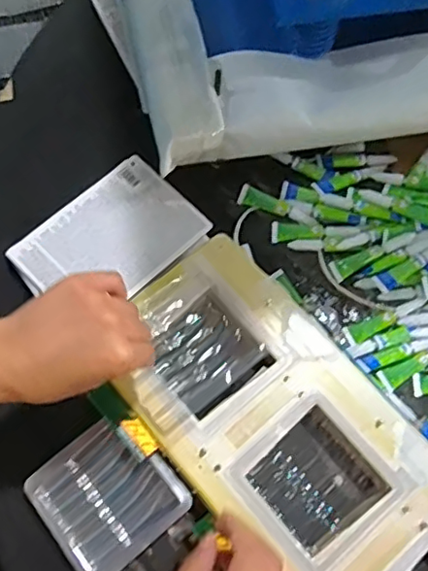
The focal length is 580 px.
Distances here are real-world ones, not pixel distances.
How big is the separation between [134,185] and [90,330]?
0.263 metres

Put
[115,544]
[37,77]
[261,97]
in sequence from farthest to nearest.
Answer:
[37,77] → [261,97] → [115,544]

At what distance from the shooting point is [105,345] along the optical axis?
354 mm

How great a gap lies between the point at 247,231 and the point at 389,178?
0.154m

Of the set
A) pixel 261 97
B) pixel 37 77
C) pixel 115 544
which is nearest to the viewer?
pixel 115 544

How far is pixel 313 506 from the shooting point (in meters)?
0.482

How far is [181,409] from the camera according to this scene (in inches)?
19.37

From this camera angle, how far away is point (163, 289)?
1.601ft

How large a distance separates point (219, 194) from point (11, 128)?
0.242 metres

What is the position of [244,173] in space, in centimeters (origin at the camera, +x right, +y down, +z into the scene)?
(2.9, -11.5, 59.0)

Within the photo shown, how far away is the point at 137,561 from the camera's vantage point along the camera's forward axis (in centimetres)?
48.5

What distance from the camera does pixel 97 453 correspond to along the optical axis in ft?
1.630

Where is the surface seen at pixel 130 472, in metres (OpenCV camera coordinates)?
(-0.073, 0.159, 0.495)

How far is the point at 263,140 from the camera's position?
54.5 centimetres

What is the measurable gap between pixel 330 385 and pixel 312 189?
201mm

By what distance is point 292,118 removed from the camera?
0.541m

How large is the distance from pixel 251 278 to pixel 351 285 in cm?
10.3

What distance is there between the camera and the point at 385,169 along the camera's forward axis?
0.607 metres

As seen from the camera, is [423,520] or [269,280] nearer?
[423,520]

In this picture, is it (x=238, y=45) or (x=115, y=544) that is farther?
(x=238, y=45)

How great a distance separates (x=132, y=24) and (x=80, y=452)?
16.47 inches

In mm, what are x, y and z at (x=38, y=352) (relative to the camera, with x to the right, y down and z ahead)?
(-110, 42, 353)

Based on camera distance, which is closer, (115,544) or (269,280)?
(115,544)
